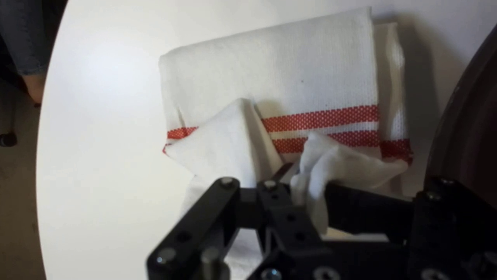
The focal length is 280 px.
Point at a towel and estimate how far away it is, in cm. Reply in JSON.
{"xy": [285, 79], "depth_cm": 17.8}
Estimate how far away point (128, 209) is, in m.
0.279
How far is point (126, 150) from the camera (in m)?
0.268
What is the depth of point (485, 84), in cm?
14.3
